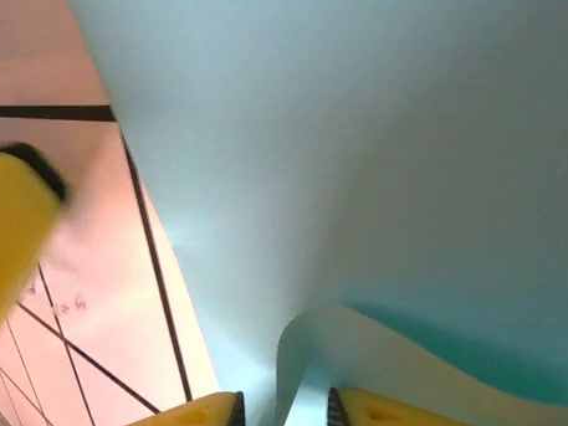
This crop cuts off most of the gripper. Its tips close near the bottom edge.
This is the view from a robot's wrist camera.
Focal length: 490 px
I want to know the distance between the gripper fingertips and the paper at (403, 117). ~0.060 metres.
